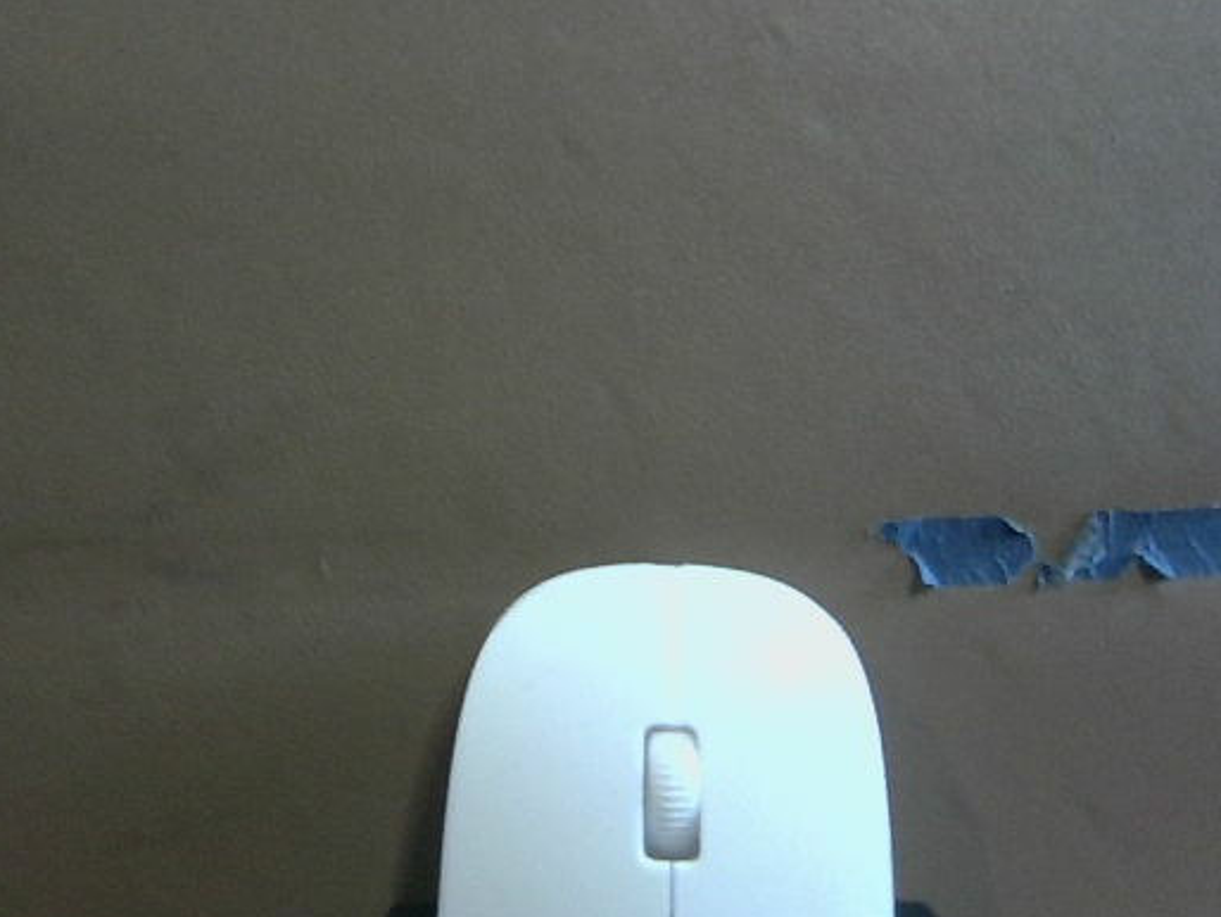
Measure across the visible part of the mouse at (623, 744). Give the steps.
True span ≈ 5.3 cm
Edges: (454, 744), (880, 744)
Span in pixels = 880 − 454 = 426 px
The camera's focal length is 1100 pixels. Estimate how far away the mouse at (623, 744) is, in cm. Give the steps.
Depth = focal length × true span / span in pixels = 1100 × 5.3 / 426 = 13.7 cm
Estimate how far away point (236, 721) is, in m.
0.158
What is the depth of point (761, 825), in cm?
13.3
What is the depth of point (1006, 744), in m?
0.157
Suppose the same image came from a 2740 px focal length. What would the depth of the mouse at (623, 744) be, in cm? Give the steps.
Depth = focal length × true span / span in pixels = 2740 × 5.3 / 426 = 34.1 cm
